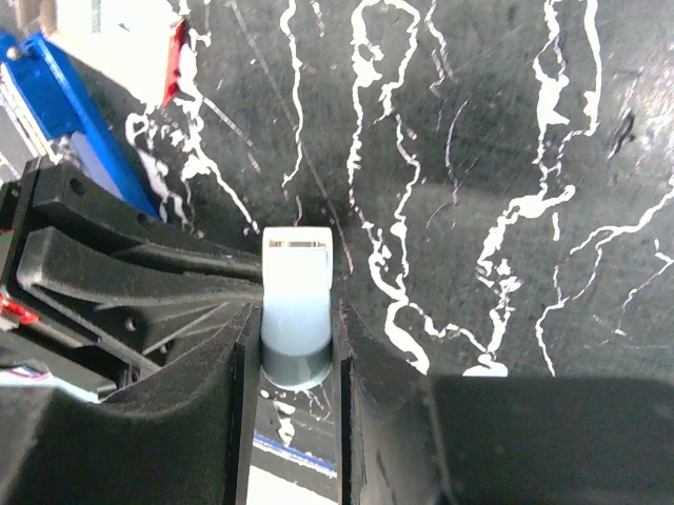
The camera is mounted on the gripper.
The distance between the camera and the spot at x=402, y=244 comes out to 21 centimeters.
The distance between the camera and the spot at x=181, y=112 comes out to 22 centimeters.
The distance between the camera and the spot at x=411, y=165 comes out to 19 centimeters.
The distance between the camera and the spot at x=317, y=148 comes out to 20 centimeters.
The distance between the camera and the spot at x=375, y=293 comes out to 24 centimeters.
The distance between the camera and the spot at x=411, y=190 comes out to 19 centimeters.
